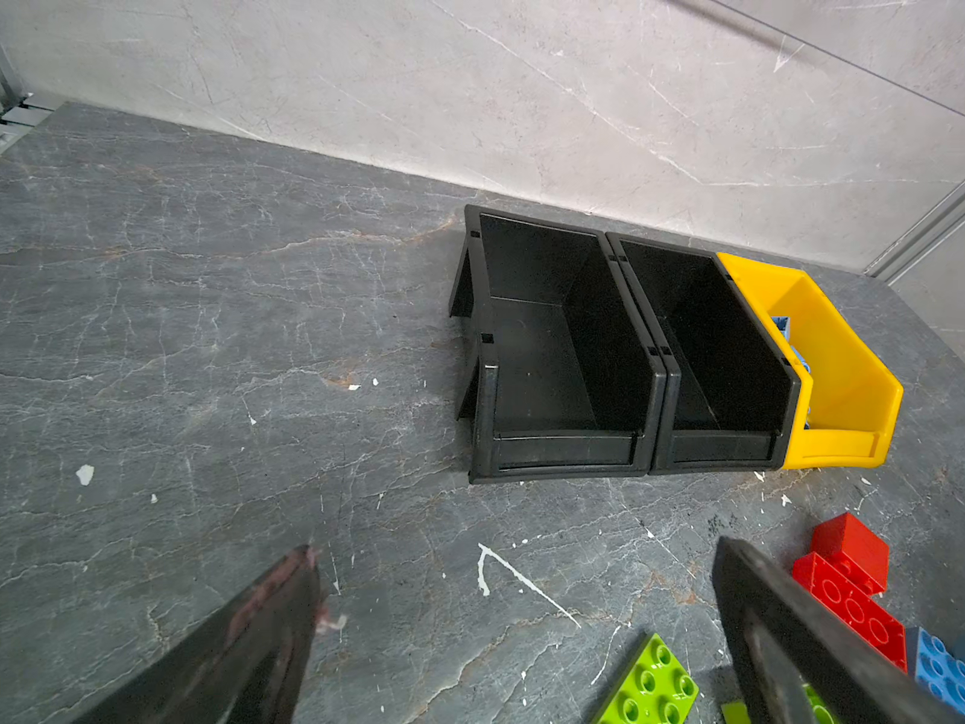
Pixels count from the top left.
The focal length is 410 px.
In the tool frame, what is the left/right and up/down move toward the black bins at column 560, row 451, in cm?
2.6 centimetres to the right, 7.8 centimetres down

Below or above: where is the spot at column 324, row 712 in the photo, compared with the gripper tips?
below

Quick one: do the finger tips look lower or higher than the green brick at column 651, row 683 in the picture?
higher

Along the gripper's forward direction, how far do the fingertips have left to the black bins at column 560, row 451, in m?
0.132 metres

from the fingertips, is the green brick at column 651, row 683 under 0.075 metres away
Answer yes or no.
no

